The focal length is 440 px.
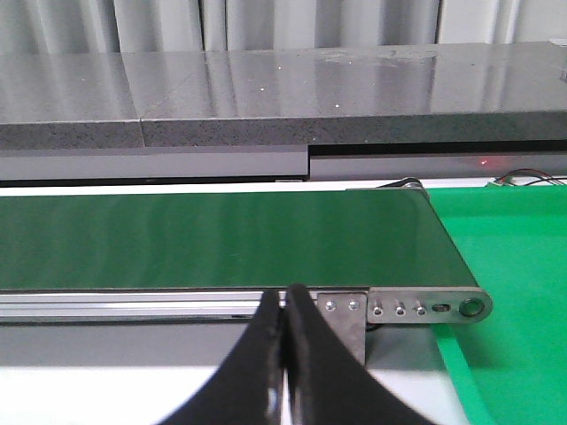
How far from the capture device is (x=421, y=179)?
2.013 feet

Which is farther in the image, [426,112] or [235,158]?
[235,158]

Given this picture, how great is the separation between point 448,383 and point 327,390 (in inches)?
11.08

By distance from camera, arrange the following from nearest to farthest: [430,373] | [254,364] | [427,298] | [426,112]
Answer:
[254,364], [427,298], [430,373], [426,112]

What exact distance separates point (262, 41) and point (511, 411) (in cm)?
106.5

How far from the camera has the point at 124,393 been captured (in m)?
0.309

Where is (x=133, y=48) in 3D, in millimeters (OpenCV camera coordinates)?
(-387, -405, 1154)

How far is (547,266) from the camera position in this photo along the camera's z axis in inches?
16.36

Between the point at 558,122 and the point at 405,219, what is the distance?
324 millimetres

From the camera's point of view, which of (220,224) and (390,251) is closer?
(390,251)

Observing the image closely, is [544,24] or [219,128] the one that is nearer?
[219,128]

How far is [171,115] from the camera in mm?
590

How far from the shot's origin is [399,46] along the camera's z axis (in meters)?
1.054

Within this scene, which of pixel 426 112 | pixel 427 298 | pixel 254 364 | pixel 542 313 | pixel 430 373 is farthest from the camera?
pixel 426 112

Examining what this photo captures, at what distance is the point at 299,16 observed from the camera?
110.7cm

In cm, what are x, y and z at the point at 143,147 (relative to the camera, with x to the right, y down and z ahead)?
(-18.7, -7.5, 59.6)

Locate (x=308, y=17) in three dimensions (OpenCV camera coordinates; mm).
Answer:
(70, -462, 1096)

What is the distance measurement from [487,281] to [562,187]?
0.187 meters

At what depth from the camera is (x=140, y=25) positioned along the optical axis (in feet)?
3.729

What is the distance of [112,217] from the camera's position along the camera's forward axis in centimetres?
39.2

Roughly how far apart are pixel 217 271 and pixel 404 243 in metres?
0.144

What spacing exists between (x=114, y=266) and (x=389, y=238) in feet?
0.693

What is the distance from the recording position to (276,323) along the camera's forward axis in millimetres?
92
